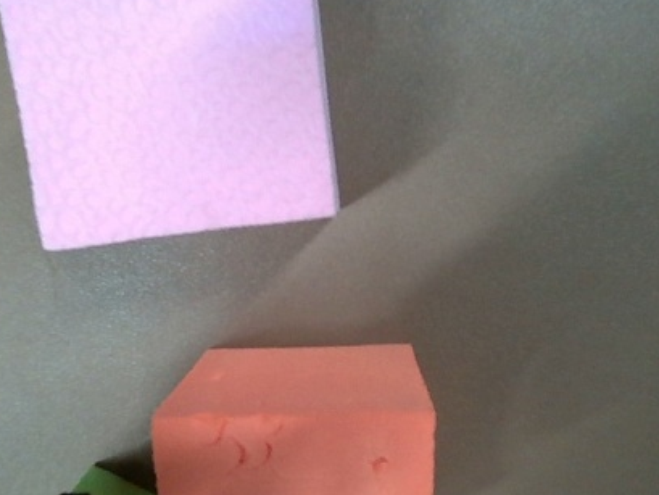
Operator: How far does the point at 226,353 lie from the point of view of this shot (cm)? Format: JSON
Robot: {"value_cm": 18.4}
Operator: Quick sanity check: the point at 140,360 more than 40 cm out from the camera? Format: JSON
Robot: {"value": false}
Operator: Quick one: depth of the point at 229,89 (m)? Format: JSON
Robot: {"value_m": 0.122}
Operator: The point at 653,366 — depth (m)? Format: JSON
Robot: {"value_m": 0.187}
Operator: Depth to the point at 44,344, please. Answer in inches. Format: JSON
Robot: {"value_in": 7.6}
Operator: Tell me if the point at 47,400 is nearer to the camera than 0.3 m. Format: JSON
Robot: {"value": true}
